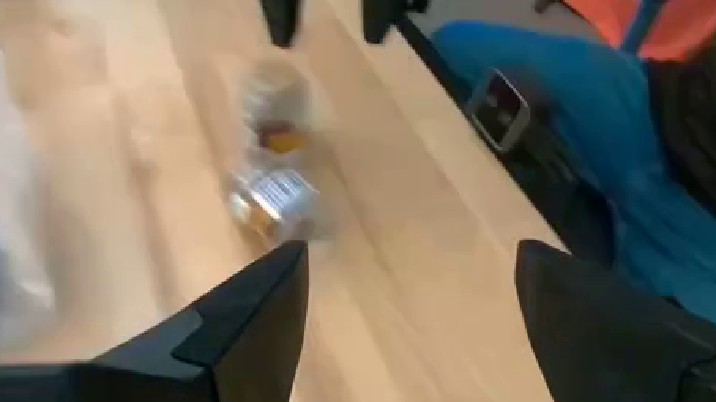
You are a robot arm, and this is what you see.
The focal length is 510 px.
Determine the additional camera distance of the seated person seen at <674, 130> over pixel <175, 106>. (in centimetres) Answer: 31.1 cm
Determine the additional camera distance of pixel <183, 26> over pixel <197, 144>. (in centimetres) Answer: 7.4 cm
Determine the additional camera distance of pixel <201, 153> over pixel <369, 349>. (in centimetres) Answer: 6.4 cm
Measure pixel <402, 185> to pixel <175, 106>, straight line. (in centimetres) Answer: 16.3 cm
